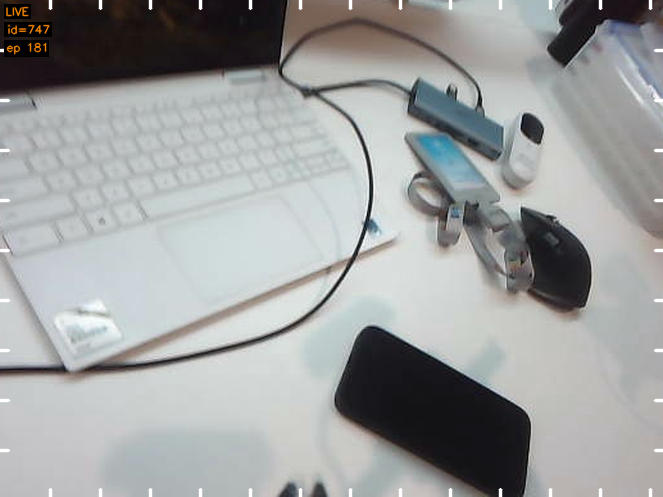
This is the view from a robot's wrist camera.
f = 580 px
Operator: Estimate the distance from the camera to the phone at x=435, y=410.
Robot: Roughly 43.4 cm
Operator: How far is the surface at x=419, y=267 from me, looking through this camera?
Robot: Roughly 52.8 cm
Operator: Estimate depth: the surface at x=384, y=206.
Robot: Roughly 55.2 cm
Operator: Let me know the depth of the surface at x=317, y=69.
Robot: Roughly 62.6 cm
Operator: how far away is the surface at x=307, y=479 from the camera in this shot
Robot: Roughly 37.4 cm
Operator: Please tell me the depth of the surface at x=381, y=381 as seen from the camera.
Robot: Roughly 42.8 cm
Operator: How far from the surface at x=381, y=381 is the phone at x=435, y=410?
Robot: Roughly 4.9 cm
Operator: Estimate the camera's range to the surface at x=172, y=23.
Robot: Roughly 48.8 cm
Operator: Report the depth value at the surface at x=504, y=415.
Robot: Roughly 46.1 cm
